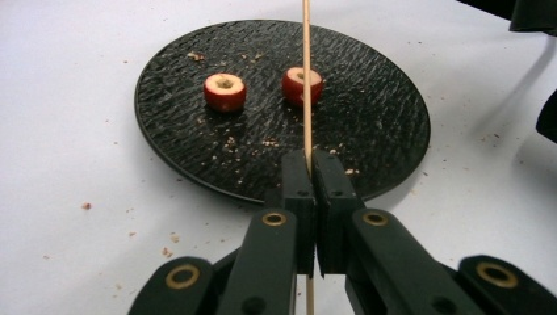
What gripper opening do I need for the small red fruit at pixel 225,88? Tell me briefly.

About 2.8 cm across.

